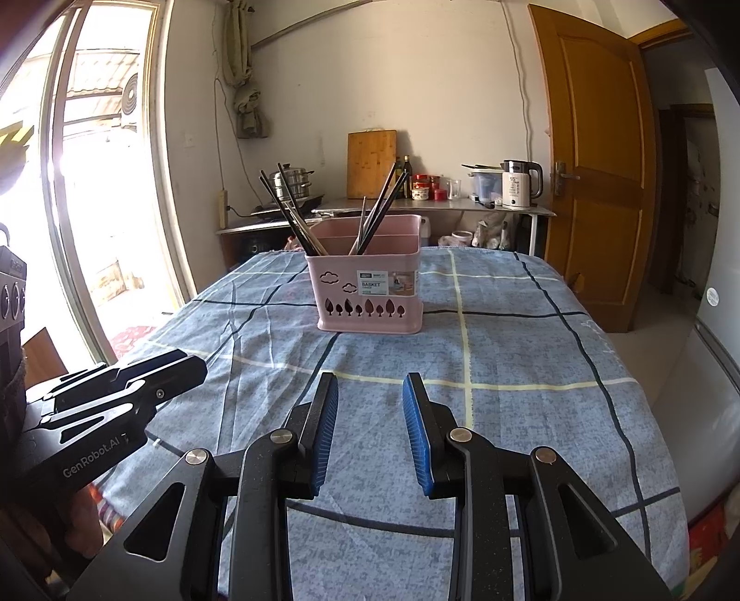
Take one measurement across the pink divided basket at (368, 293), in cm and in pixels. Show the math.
True size ≈ 14.0 cm
Edges: (310, 276), (418, 274)
Apparent size = sqrt((418 - 310)^2 + (276 - 274)^2) = 108 px
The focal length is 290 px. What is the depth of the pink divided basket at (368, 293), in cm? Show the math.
Depth = focal length * true size / apparent size = 290 * 14.0 / 108 = 37.6 cm
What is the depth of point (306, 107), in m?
1.495
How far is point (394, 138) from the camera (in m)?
1.460
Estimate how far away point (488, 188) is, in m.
1.328
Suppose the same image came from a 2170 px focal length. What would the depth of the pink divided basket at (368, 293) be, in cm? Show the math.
Depth = focal length * true size / apparent size = 2170 * 14.0 / 108 = 281.3 cm
